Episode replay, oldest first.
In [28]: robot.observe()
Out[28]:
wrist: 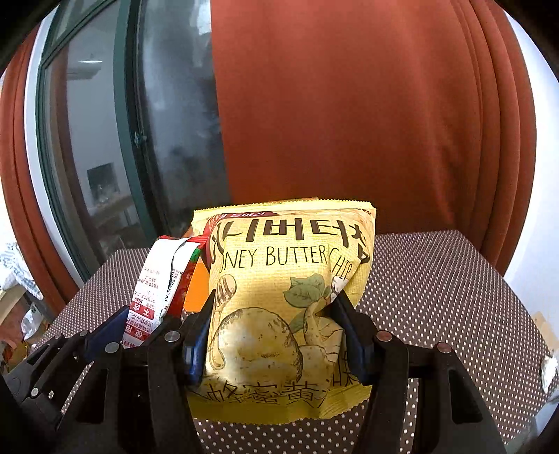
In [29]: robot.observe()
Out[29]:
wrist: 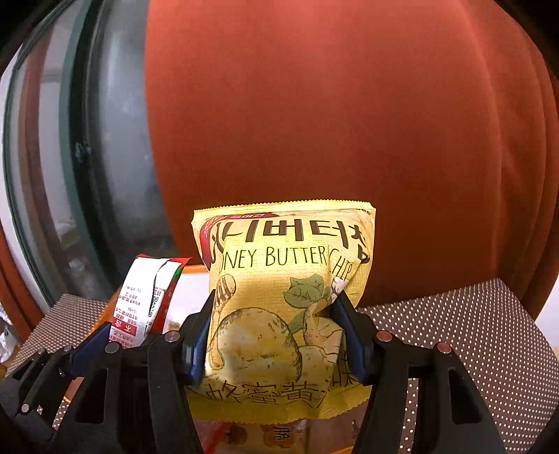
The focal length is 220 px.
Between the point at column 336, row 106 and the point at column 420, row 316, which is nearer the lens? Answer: the point at column 336, row 106
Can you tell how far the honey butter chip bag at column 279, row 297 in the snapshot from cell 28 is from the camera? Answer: about 88 mm
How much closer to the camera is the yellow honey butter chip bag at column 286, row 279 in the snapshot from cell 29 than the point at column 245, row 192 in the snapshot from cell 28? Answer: 412 mm
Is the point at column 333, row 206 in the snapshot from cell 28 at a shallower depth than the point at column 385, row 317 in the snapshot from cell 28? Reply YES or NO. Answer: YES
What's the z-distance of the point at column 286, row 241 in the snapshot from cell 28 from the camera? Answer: about 104 mm
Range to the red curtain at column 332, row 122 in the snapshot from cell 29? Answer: about 204 mm
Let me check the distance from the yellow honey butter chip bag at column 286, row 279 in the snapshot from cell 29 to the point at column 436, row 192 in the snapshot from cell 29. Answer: about 268 mm
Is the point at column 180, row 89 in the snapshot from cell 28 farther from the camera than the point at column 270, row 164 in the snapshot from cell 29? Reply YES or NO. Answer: YES
